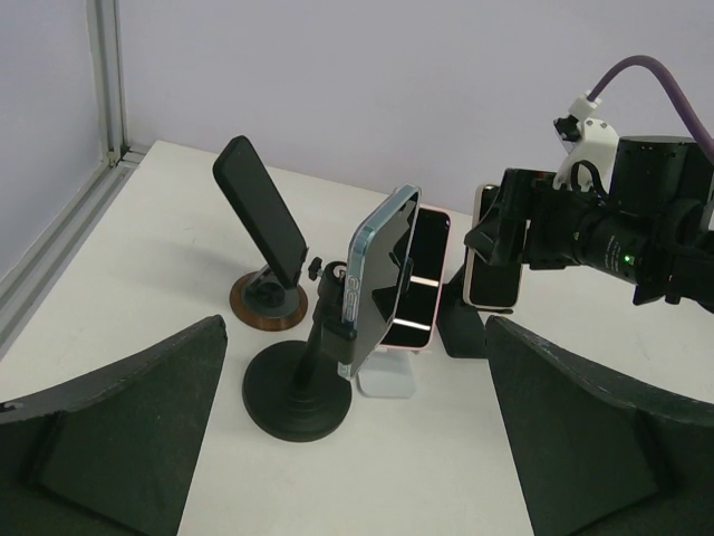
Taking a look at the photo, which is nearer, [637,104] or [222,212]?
[222,212]

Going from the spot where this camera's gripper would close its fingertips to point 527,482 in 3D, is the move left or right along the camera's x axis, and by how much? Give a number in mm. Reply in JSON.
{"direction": "right", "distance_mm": 45}

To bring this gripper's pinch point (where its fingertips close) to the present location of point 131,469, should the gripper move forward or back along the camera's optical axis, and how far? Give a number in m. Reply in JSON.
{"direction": "back", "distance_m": 0.061}

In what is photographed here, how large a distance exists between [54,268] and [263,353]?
280 millimetres

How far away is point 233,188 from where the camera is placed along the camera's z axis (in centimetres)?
39.3

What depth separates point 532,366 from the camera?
0.109 m

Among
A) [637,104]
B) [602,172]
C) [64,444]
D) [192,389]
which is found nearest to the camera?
[64,444]

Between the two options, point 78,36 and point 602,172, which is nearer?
point 602,172

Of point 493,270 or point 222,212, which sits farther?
point 222,212

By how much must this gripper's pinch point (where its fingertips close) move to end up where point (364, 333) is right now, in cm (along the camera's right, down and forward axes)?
(0.5, 2.5, 16.5)

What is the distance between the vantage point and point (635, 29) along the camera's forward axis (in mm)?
621

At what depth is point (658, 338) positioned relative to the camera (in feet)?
2.337

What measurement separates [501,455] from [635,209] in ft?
0.933

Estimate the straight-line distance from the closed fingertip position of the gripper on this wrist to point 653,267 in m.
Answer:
0.288

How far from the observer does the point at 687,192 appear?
0.313m

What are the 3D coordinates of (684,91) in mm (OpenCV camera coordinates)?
(509, -288, 678)

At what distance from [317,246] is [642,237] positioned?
413 millimetres

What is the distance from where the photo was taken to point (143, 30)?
0.614m

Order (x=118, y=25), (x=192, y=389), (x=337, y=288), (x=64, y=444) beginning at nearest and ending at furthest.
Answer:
(x=64, y=444)
(x=192, y=389)
(x=337, y=288)
(x=118, y=25)

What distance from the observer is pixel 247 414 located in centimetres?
42.3

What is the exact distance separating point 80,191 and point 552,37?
0.717m

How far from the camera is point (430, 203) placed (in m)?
0.814

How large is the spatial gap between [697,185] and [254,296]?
427 mm

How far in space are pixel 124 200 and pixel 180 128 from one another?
182 mm

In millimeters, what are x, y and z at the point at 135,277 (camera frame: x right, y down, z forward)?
(-260, 3, 505)

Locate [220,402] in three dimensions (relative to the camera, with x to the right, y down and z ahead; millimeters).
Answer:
(-135, 124, 424)

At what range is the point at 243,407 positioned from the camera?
42.7cm
